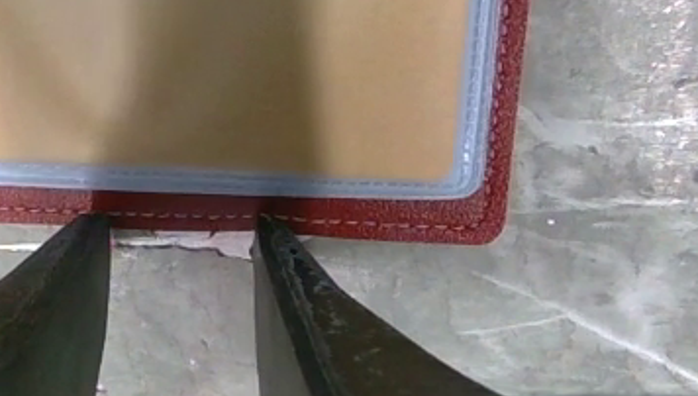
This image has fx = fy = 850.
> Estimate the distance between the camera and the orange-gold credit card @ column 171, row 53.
123mm
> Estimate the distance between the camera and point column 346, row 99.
127mm
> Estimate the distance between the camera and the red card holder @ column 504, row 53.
133mm
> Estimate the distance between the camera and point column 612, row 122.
143mm
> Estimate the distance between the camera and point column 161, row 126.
129mm
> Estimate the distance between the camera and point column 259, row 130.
130mm
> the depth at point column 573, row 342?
163mm
